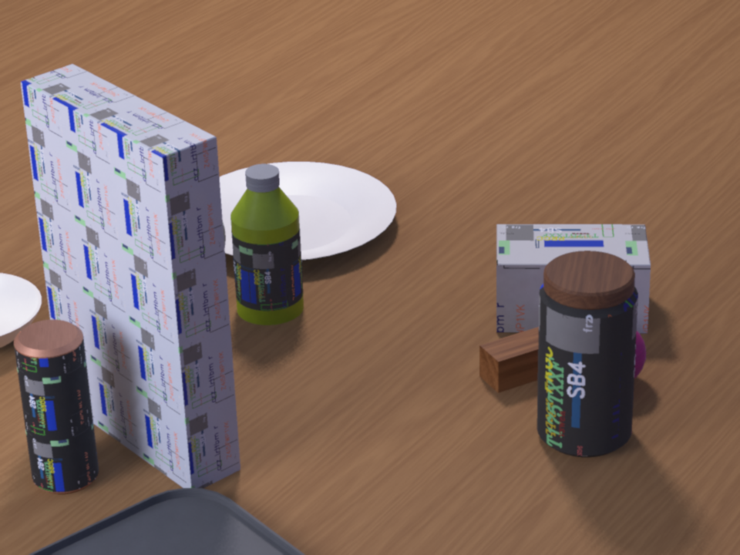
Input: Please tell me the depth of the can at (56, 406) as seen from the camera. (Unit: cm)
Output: 152 cm
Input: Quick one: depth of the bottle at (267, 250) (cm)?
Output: 174 cm
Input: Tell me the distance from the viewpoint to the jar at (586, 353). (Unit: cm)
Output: 153 cm
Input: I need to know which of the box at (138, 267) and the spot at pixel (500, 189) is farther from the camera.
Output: The spot at pixel (500, 189)
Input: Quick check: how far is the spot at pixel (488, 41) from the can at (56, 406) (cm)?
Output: 98 cm
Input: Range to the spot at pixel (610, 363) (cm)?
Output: 154 cm
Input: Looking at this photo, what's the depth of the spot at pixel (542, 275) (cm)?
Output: 173 cm
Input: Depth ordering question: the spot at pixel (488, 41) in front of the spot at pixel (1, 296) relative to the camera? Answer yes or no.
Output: No
